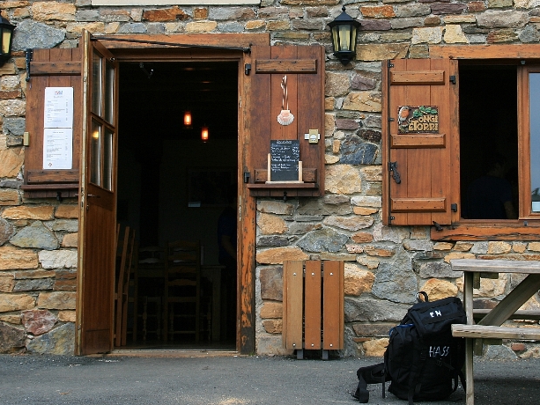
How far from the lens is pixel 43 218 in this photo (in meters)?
7.20

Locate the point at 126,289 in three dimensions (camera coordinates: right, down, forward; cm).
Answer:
(-138, 84, 883)

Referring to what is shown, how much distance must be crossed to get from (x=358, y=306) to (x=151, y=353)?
1.68 metres

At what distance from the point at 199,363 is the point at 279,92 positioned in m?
2.16

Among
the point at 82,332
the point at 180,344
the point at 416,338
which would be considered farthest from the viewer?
the point at 180,344

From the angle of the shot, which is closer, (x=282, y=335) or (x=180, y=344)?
(x=282, y=335)

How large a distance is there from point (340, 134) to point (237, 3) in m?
1.35

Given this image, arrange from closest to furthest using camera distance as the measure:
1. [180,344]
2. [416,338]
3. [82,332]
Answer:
[416,338] < [82,332] < [180,344]

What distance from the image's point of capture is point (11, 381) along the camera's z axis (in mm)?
5596

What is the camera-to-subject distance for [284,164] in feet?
23.0

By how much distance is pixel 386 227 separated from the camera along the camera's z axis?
22.8ft

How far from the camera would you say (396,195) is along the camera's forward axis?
689 centimetres

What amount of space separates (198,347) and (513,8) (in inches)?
156

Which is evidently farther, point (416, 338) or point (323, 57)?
point (323, 57)

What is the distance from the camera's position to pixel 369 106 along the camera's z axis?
7.02m

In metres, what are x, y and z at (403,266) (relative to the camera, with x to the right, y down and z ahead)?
(1.02, 0.49, 6.89)

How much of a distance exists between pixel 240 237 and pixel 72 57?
6.42 feet

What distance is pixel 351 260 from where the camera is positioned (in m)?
6.94

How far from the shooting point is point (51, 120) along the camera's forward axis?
721cm

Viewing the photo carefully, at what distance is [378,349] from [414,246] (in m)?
0.83

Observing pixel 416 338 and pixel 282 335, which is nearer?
pixel 416 338

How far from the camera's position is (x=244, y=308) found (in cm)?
706

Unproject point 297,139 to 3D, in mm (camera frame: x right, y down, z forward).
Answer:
(213, -491, 7011)
